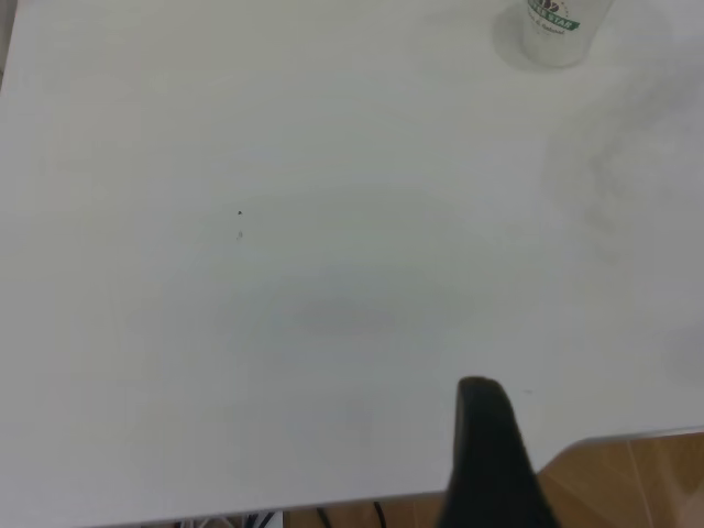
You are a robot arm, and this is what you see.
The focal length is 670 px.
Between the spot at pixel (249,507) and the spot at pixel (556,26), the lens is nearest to the spot at pixel (249,507).
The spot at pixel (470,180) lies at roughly fifty-five centimetres from the camera.
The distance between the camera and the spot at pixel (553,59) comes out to fifty-nine centimetres.
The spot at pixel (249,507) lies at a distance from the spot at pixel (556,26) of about forty-four centimetres.
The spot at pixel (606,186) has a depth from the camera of fifty-four centimetres.
